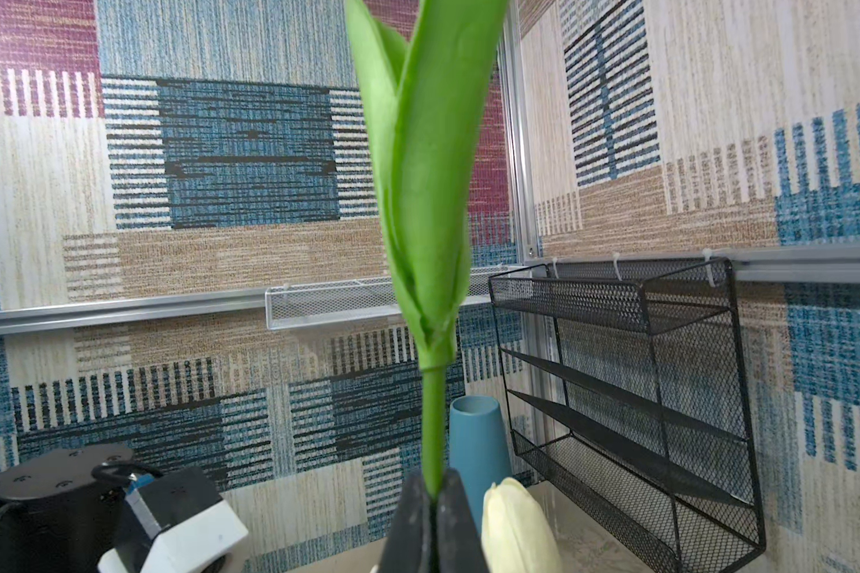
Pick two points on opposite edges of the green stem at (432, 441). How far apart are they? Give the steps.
Real span ~ 2.7 cm
Opposite edges: (432, 497), (434, 368)
Span in pixels = sqrt((434 - 432)**2 + (497 - 368)**2) = 129 px
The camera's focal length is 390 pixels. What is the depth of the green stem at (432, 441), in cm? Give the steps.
Depth = focal length * real span / span in pixels = 390 * 2.7 / 129 = 8.2 cm
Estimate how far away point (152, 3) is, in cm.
59.3
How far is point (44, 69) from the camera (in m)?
0.551
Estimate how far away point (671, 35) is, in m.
0.474
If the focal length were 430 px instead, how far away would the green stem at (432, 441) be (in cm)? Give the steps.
Depth = focal length * real span / span in pixels = 430 * 2.7 / 129 = 9.0 cm
